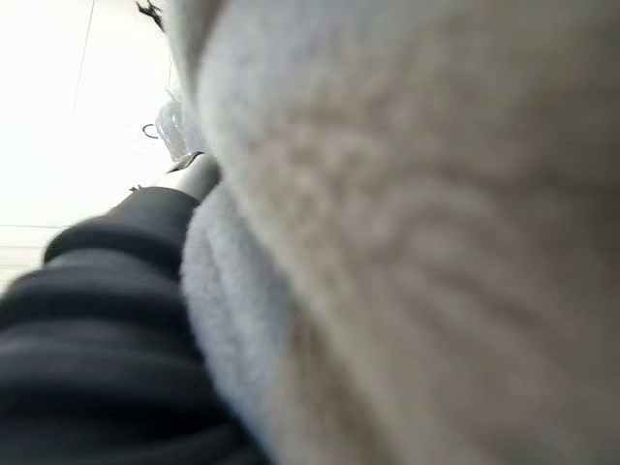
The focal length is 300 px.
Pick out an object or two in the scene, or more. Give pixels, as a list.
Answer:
- cushion [436, 242]
- dark cover [97, 320]

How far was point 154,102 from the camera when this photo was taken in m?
1.557
